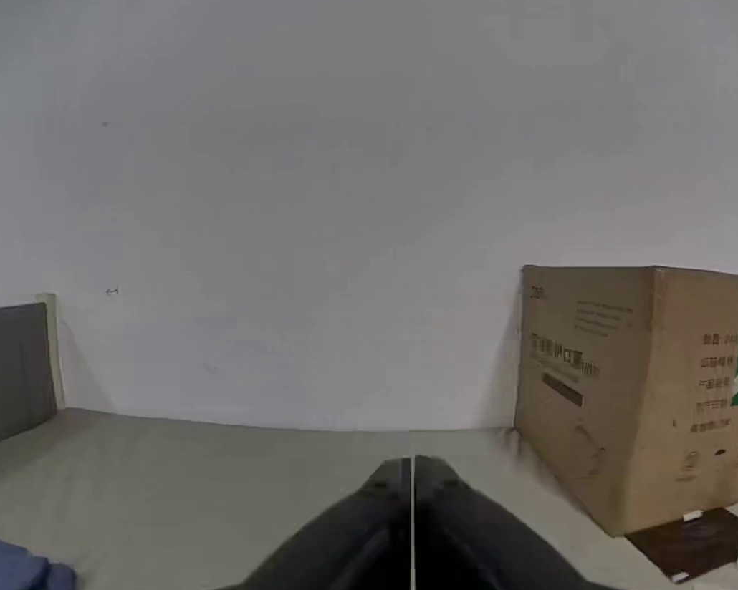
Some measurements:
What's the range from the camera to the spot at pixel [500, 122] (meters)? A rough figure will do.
approximately 1.10 meters
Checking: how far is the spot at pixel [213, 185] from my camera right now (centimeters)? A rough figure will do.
approximately 111 centimeters
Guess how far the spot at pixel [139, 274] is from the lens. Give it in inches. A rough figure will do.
approximately 44 inches
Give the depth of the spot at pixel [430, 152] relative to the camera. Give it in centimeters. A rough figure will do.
approximately 111 centimeters
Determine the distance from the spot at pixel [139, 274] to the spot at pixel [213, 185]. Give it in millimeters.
approximately 354 millimeters
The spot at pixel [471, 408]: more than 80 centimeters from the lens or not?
yes
